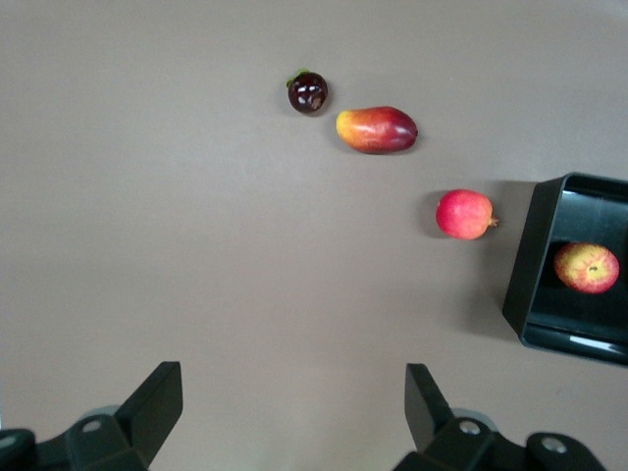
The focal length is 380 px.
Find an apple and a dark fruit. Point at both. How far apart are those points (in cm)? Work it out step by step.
Apple: at (585, 265), depth ~ 53.0 cm
Dark fruit: at (306, 87), depth ~ 56.2 cm
Gap in the image plane ~ 47.2 cm
Depth gap = 56.2 - 53.0 = 3.2 cm
Total distance = sqrt(gap in the image plane**2 + depth gap**2) = sqrt(47.2**2 + 3.2**2) = 47.3 cm
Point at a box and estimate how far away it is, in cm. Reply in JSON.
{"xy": [576, 206], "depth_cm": 58.2}
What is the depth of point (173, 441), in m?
0.729
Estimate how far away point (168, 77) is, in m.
0.636
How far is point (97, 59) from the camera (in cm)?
64.7
